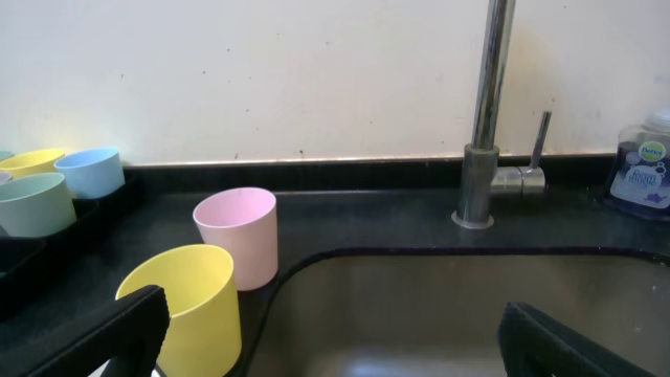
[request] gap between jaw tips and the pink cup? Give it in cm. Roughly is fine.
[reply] 22
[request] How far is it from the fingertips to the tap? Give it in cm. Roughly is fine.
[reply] 32
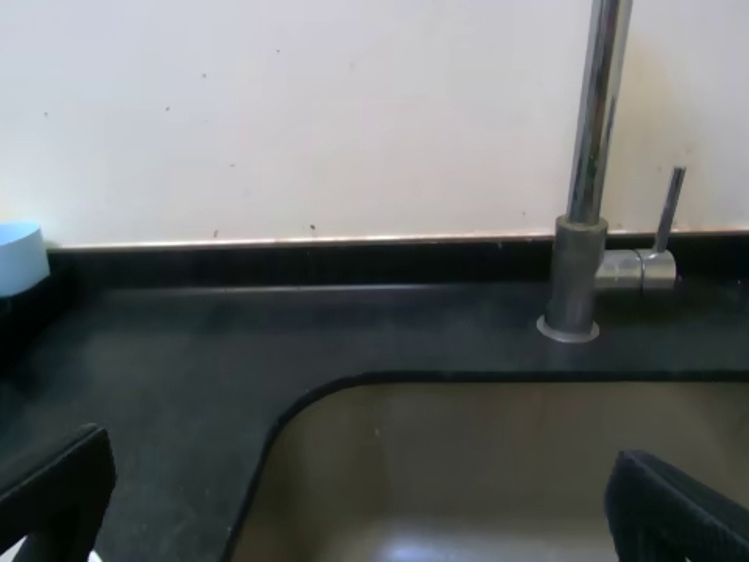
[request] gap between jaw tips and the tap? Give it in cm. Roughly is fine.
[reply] 32
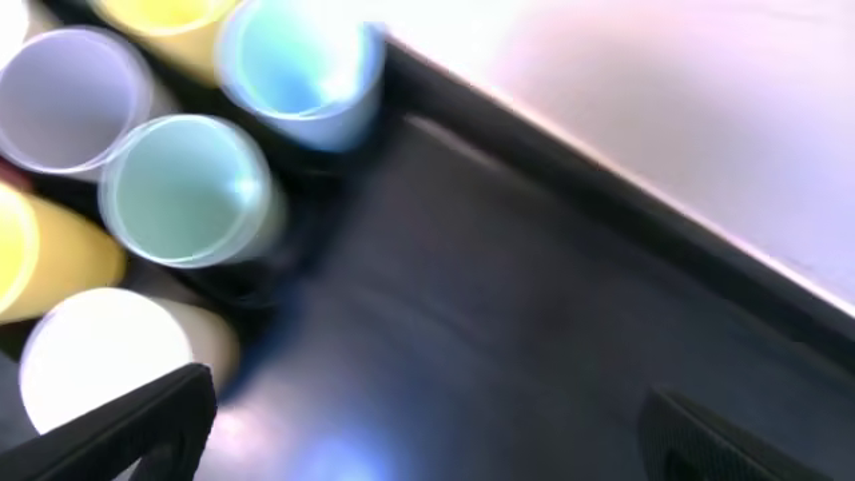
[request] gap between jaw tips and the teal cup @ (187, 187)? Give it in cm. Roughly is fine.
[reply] 18
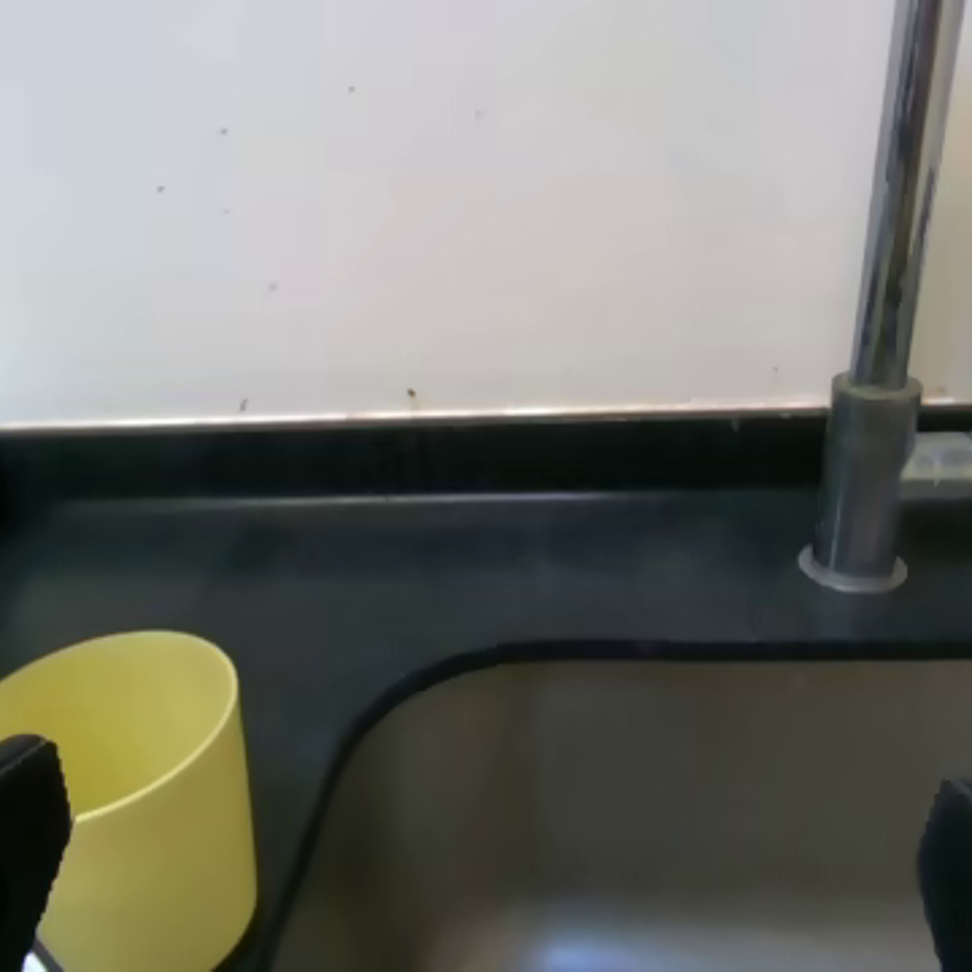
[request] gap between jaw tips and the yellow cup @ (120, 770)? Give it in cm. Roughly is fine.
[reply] 21
